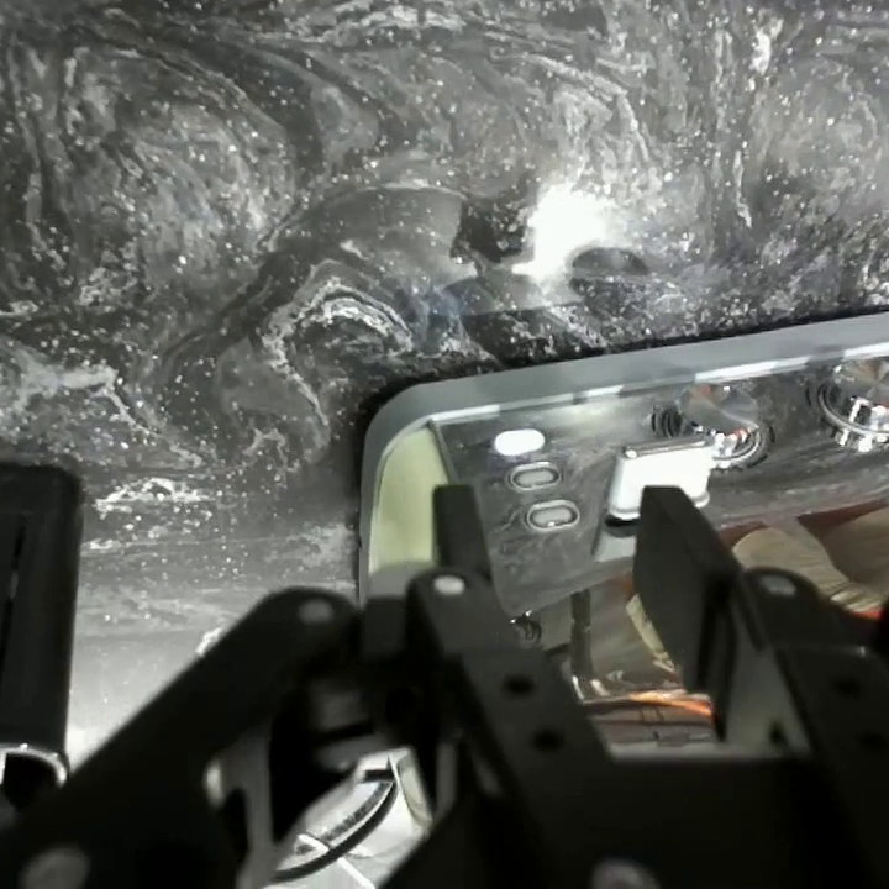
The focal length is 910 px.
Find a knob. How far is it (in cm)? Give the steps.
Position in the image: (716, 409)
Opposite edges: (712, 385), (731, 465)
Size in the image = sqrt((731 - 712)**2 + (465 - 385)**2) = 82 px
Actual size ~ 2.7 cm
Depth = focal length * actual size / size in the image = 910 * 2.7 / 82 = 30.0 cm
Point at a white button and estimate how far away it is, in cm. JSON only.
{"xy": [519, 442], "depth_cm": 29.8}
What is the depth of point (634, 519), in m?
0.280
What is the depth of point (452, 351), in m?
0.324
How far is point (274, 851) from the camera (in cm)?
10.4
